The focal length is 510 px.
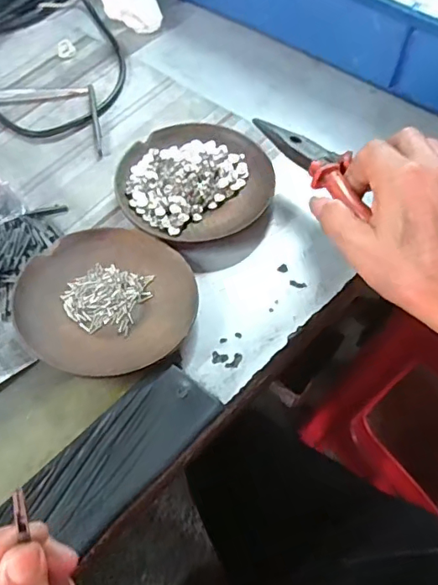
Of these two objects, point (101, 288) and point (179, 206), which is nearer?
point (101, 288)

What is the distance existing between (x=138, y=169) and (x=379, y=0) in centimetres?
21.7

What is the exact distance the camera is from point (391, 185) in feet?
1.00

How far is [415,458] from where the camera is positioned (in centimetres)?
93.5

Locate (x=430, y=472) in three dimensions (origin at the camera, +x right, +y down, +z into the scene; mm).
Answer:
(382, 327, 920)

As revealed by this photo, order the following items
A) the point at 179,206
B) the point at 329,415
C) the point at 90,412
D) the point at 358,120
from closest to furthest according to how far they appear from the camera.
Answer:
1. the point at 90,412
2. the point at 179,206
3. the point at 358,120
4. the point at 329,415

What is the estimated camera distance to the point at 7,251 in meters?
0.35

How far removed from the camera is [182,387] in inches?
11.69

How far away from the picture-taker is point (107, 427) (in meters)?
0.28

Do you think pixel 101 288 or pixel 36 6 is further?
pixel 36 6

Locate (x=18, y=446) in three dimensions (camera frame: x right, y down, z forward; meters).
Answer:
(-0.119, 0.090, 0.285)

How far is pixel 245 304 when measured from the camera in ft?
1.14

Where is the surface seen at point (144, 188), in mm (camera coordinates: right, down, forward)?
(-55, -75, 386)

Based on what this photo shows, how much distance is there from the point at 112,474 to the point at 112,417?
0.108 feet

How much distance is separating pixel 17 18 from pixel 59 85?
0.11 metres

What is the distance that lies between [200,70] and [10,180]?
0.20m

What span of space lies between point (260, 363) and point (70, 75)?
0.34 metres

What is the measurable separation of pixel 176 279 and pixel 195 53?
26.5 cm

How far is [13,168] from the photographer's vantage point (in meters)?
0.42

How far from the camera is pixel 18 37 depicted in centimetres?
52.0

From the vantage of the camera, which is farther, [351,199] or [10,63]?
[10,63]

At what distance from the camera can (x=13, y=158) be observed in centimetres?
42.1

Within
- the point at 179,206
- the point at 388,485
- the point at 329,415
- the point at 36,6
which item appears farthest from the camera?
the point at 329,415
